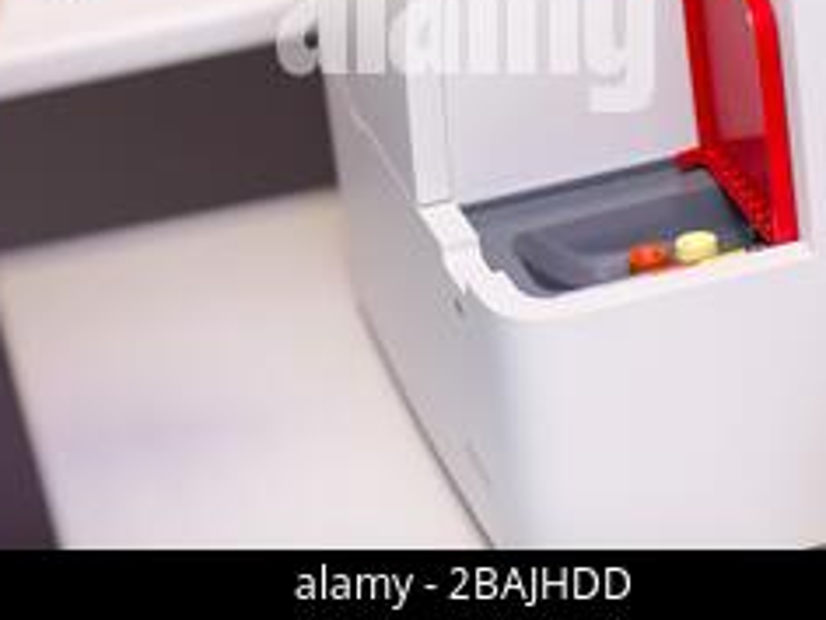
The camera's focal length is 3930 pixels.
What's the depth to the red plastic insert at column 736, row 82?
~1.56 metres

